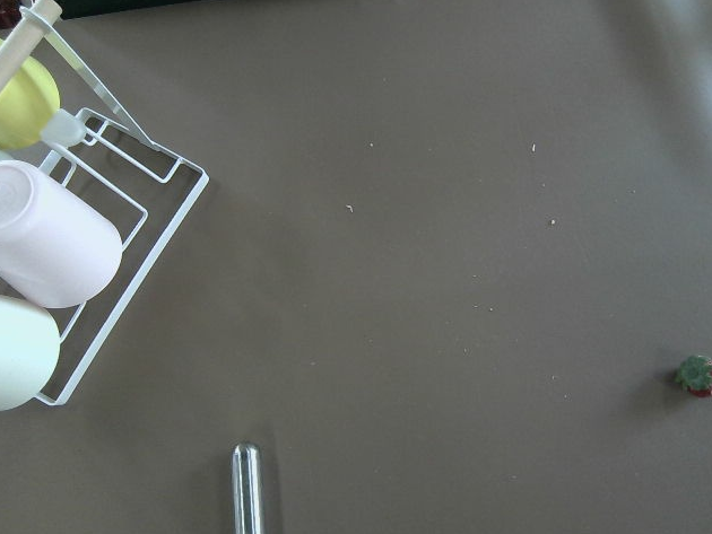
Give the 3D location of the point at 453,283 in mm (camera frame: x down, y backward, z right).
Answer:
(14, -448, 83)

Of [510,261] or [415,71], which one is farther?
[415,71]

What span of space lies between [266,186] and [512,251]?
0.223m

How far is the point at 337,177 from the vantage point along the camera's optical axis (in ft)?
1.539

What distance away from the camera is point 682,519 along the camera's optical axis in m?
0.405

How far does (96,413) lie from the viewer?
0.422 m

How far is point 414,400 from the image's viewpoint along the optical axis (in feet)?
1.396

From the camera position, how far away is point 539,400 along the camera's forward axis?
0.426 metres

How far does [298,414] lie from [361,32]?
14.05 inches

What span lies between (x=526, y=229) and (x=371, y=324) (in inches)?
6.26

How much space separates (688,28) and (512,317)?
33.9 cm

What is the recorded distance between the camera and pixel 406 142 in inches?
18.78

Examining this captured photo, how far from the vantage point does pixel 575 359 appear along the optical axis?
433mm

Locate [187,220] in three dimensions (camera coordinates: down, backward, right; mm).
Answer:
(-41, -460, -148)

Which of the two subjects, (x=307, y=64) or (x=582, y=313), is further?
(x=307, y=64)

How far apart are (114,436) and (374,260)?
0.254 metres

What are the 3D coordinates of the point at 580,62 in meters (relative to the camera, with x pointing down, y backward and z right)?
(-0.193, -0.496, 0.212)

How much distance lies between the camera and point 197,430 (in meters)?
0.419

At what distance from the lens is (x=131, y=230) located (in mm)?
456

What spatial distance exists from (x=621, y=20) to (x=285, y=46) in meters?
0.324
